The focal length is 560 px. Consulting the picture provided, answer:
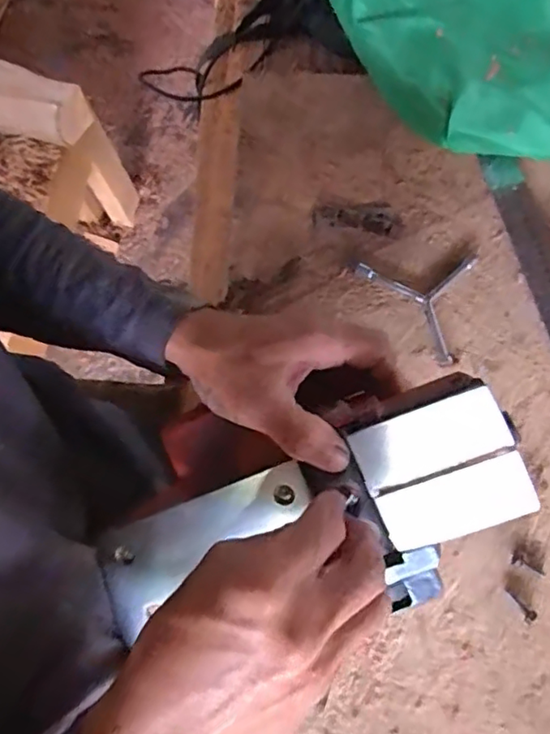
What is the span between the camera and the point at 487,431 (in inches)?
12.14

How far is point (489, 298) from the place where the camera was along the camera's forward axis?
21.00 inches

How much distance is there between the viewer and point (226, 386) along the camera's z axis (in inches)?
13.26

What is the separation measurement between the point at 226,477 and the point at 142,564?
0.084 meters

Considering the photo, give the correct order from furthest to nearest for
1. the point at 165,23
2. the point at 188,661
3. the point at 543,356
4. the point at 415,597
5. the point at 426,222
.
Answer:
the point at 165,23 → the point at 426,222 → the point at 543,356 → the point at 415,597 → the point at 188,661

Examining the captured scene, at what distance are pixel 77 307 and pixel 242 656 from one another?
234 millimetres

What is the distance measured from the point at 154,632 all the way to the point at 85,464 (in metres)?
0.166

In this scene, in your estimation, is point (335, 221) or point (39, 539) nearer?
point (39, 539)

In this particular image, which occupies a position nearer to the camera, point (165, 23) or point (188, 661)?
point (188, 661)

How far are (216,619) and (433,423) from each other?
148 millimetres

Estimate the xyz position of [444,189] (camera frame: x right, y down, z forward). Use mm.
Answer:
(185, -193, 567)

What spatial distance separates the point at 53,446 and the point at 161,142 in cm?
152.5

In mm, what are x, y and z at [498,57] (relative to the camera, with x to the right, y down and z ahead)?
(226, -313, 508)

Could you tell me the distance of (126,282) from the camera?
37.3 centimetres

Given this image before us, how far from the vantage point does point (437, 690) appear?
45.3 cm

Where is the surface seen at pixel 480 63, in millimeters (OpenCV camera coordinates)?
(209, -308, 512)

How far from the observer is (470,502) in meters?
0.319

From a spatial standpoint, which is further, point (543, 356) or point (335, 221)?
point (335, 221)

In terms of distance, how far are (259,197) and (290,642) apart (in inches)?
17.72

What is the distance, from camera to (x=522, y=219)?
552 mm

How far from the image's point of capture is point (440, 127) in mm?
555

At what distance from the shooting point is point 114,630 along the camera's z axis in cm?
40.0

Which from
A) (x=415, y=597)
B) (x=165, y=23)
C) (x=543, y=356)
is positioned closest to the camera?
(x=415, y=597)
